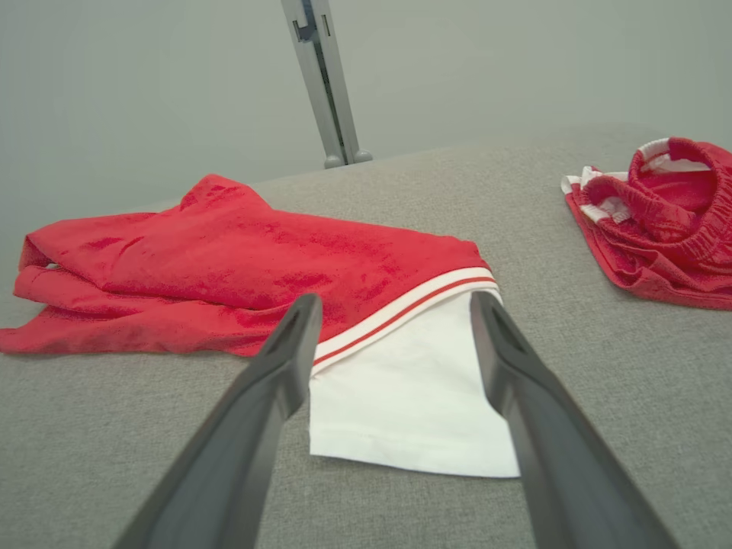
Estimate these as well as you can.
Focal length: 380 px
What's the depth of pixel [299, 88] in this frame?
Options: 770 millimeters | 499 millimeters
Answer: 770 millimeters
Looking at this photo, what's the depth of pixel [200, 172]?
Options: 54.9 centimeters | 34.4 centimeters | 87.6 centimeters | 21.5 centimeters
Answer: 87.6 centimeters
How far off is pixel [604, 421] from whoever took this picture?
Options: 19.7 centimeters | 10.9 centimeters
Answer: 19.7 centimeters
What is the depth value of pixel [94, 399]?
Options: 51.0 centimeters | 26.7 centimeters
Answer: 26.7 centimeters
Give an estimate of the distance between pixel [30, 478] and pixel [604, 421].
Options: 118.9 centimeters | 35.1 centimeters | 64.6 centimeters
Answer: 35.1 centimeters
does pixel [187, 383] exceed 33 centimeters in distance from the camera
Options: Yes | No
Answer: No
